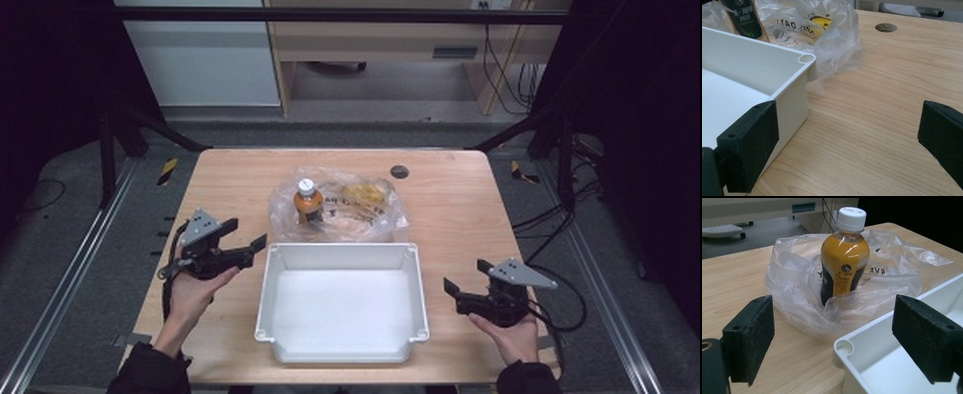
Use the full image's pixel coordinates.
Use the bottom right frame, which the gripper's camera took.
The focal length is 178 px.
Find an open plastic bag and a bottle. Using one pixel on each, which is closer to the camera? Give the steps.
Open plastic bag: pixel (806, 287), depth ~ 23.8 cm
Bottle: pixel (845, 255), depth ~ 19.6 cm
Depths: 19.6 < 23.8
Closer to the camera: bottle
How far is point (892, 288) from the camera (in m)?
0.205
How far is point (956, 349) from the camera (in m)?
0.066
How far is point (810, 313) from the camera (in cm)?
19.1
